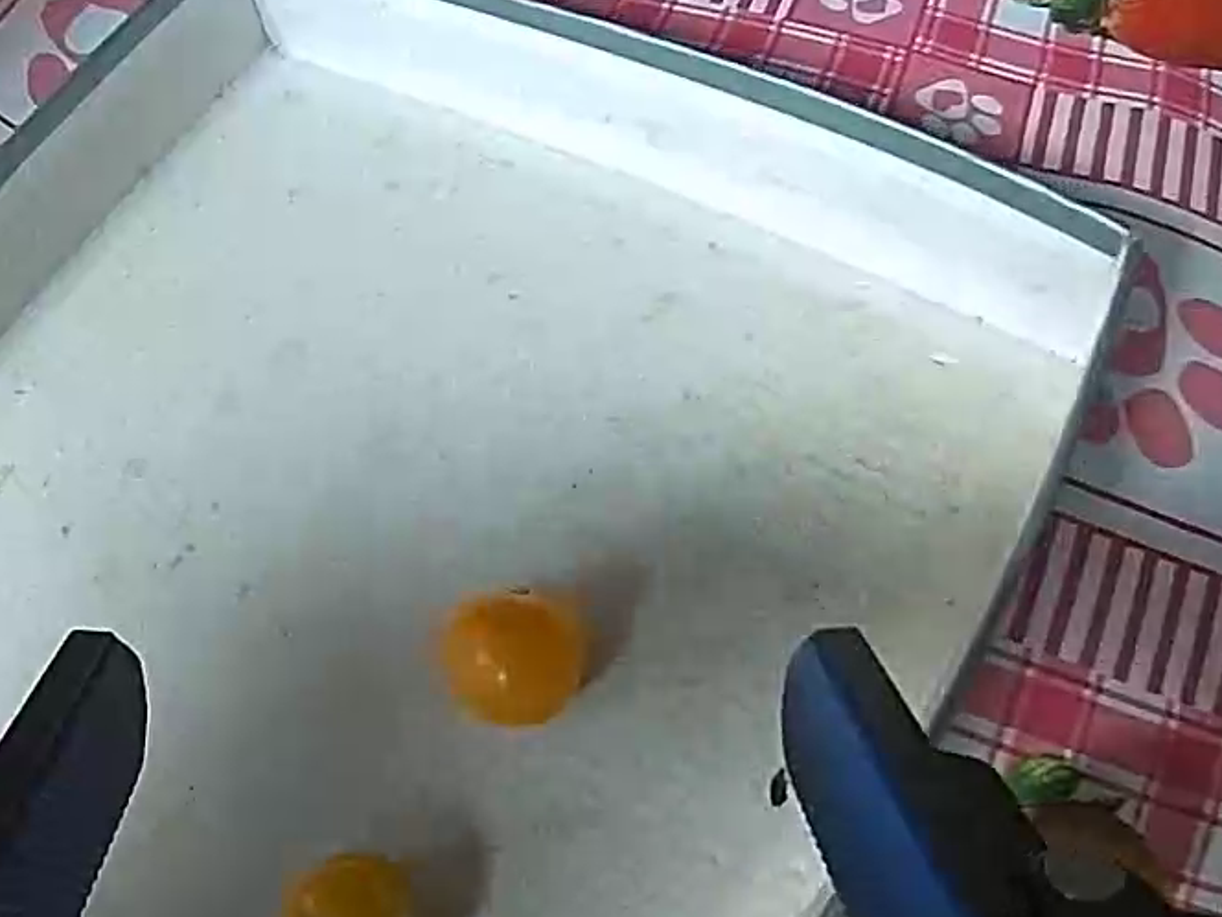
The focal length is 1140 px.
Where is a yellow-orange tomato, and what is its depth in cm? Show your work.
Location: (512, 652)
Endpoints: (437, 658), (586, 658)
Size in pixels = 586 − 437 = 149 px
Real size ≈ 2.3 cm
Depth = focal length × real size / size in pixels = 1140 × 2.3 / 149 = 17.6 cm
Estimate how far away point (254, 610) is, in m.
0.194
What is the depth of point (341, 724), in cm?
17.9
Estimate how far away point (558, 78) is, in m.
0.219
